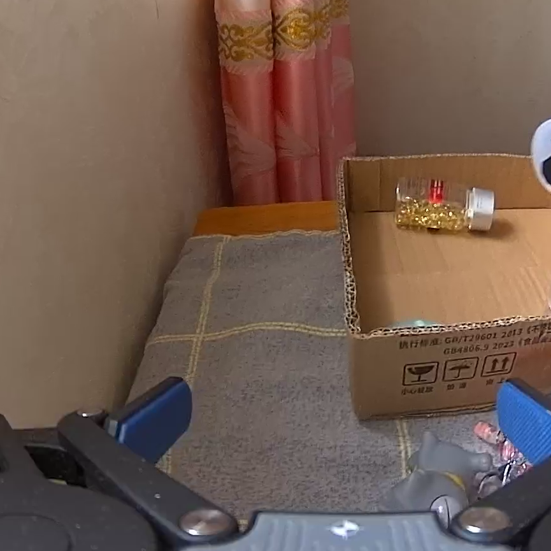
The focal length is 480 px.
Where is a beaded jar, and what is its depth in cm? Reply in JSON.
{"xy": [446, 205], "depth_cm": 42.6}
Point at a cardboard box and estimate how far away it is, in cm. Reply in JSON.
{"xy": [529, 351], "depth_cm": 26.3}
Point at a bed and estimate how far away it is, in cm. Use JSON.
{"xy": [248, 325], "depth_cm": 35.7}
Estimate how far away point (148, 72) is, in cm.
38.9
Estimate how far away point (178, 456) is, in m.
0.266
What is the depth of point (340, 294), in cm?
38.6
